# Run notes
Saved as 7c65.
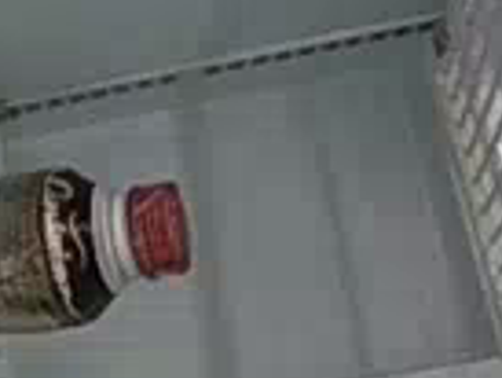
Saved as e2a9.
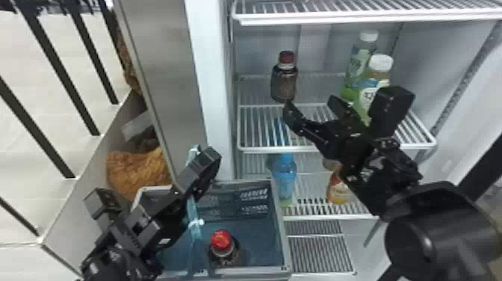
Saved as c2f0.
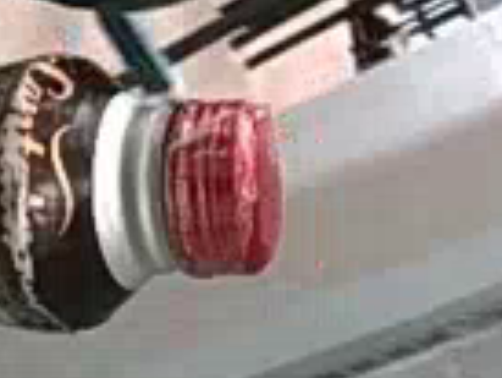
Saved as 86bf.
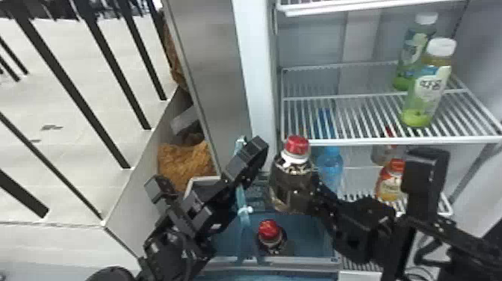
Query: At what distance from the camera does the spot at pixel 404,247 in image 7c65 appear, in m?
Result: Somewhere near 0.455 m.
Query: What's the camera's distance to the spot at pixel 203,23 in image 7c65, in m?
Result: It's 0.426 m away.
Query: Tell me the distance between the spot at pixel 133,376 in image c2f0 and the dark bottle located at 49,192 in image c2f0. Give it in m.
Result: Looks like 0.181 m.
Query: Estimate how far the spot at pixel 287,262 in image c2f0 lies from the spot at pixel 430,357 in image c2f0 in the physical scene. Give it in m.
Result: Straight line: 0.081 m.
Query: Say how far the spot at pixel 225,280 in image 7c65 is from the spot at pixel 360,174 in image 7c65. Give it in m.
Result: Approximately 0.100 m.
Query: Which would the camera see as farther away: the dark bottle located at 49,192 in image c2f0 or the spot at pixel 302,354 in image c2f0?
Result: I'd go with the spot at pixel 302,354 in image c2f0.
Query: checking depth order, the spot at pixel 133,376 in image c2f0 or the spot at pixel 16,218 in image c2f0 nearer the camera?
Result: the spot at pixel 16,218 in image c2f0
